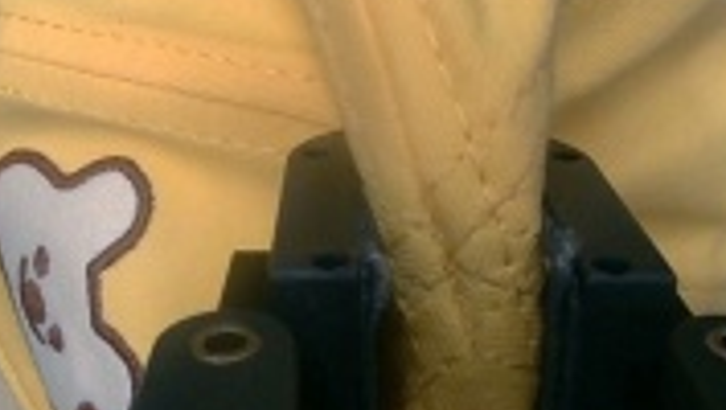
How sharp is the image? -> Somewhat blurry and low resolution
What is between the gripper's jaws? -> Stitched yellow fabric
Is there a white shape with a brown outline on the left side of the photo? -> Yes, there is
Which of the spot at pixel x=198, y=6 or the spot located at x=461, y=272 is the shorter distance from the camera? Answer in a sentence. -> Comparing how far the spot at pixel x=198, y=6 and the spot located at x=461, y=272 are from the camera, the nearer is the spot located at x=461, y=272.
